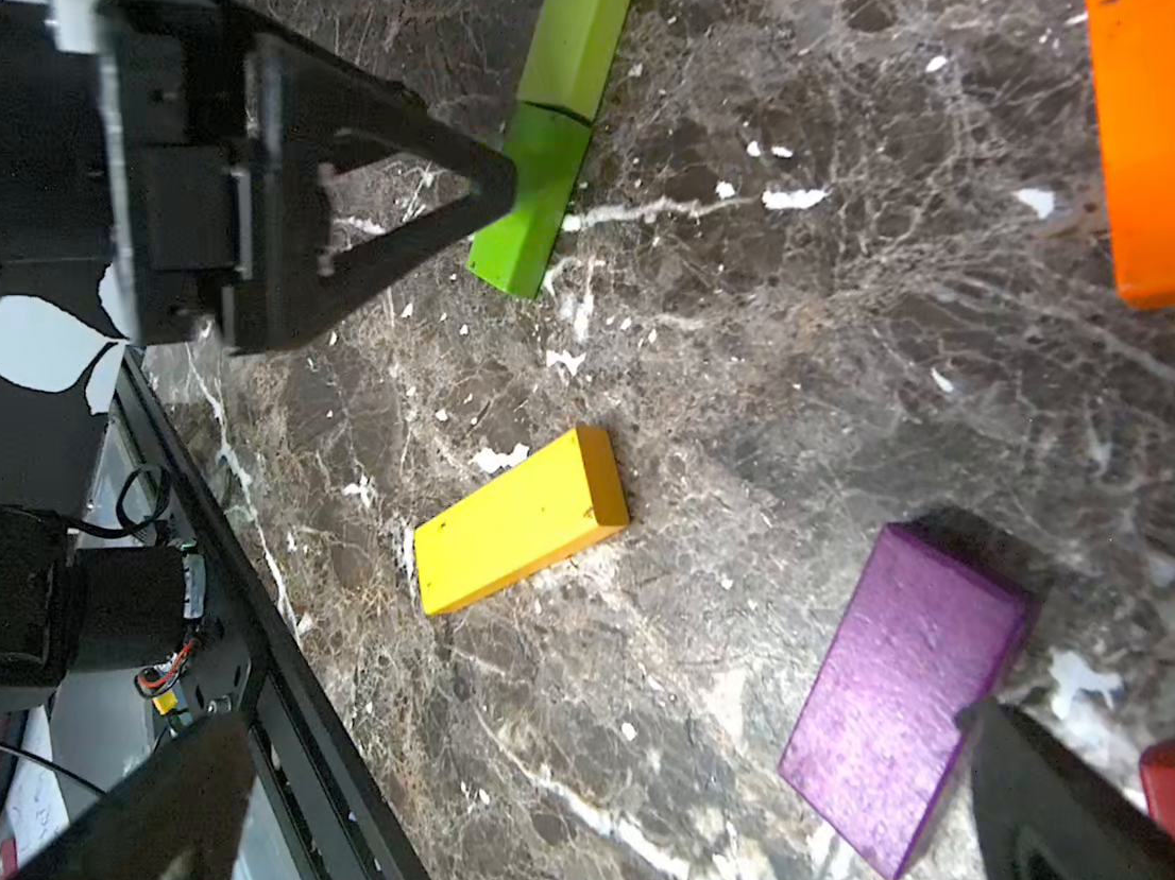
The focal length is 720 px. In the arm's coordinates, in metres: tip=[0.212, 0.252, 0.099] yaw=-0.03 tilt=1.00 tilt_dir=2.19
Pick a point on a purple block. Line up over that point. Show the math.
Purple block: at (935, 623)
Spot straight below the gripper: (853, 676)
Error right in the picture ~ 0.018 m
Error up in the picture ~ 0.012 m
Picture right, in the arm's axes = (cos(yaw), sin(yaw)) = (cos(-0.03), sin(-0.03)) = (1.000, -0.030)
Picture up, in the arm's axes = (-sin(yaw), cos(yaw)) = (0.030, 1.000)
Move = error right * picture right + error up * picture up = 0.018 * (1.000, -0.030) + 0.012 * (0.030, 1.000) = (0.018, 0.011) m
New position = tip + move = (0.212, 0.252) + (0.018, 0.011) = (0.230, 0.263) m
Length of the move = sqrt(0.018**2 + 0.011**2) = 0.021 m
Lined up before the move (within 0.02 m)? 0.021 >= 0.02, so no
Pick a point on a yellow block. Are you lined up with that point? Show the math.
Yellow block: at (552, 508)
Spot straight below the gripper: (853, 676)
Error right in the picture ~ -0.091 m
Error up in the picture ~ 0.034 m
Picture right, in the arm's axes = (cos(yaw), sin(yaw)) = (cos(-0.03), sin(-0.03)) = (1.000, -0.030)
Picture up, in the arm's axes = (-sin(yaw), cos(yaw)) = (0.030, 1.000)
Move = error right * picture right + error up * picture up = -0.091 * (1.000, -0.030) + 0.034 * (0.030, 1.000) = (-0.090, 0.037) m
New position = tip + move = (0.212, 0.252) + (-0.090, 0.037) = (0.122, 0.289) m
Length of the move = sqrt((-0.090)**2 + 0.037**2) = 0.097 m
Lined up (within 0.02 m)? 0.097 >= 0.02, so no
